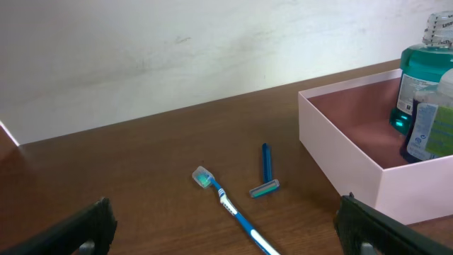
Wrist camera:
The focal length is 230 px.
Vertical direction of the blue toothbrush at x=203, y=177 from the teal mouthwash bottle at x=427, y=57 in the frame: down
Side of the gripper the teal mouthwash bottle at x=427, y=57 is on (as seen in the image): right
compared to the blue toothbrush at x=203, y=177, the teal mouthwash bottle at x=427, y=57 is more to the right in this shot.
